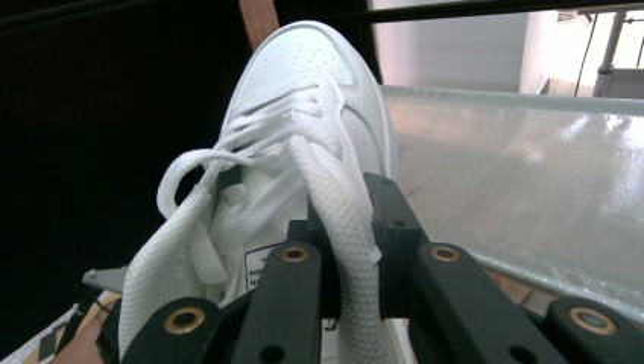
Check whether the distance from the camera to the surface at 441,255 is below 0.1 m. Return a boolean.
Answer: true
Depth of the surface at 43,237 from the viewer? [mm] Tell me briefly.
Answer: From the lens, the surface at 43,237 is about 1044 mm away.
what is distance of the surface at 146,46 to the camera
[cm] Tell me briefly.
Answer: The estimated depth of the surface at 146,46 from the camera is 110.7 cm.
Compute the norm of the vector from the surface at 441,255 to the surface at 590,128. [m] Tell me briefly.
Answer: The surface at 441,255 and the surface at 590,128 are 0.336 m apart.
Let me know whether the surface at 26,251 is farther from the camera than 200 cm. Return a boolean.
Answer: false
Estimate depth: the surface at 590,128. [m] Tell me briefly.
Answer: The distance from the camera to the surface at 590,128 is 0.309 m.
